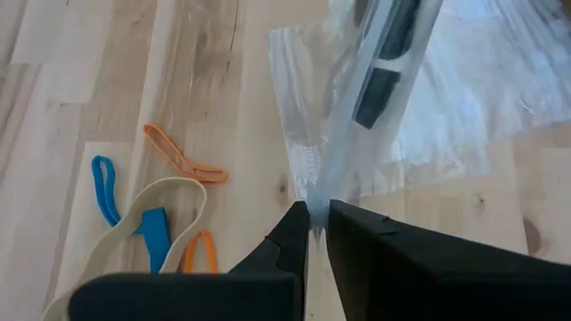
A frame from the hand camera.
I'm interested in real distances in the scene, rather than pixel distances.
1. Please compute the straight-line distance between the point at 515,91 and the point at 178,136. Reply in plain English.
Approximately 28.2 centimetres.
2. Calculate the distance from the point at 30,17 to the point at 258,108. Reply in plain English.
Around 24.3 centimetres.
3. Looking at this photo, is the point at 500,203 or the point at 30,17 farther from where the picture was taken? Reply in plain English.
That's the point at 30,17.
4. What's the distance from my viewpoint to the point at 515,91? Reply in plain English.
The point at 515,91 sits about 23.5 centimetres away.
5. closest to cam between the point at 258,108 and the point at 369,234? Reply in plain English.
The point at 369,234 is nearer.
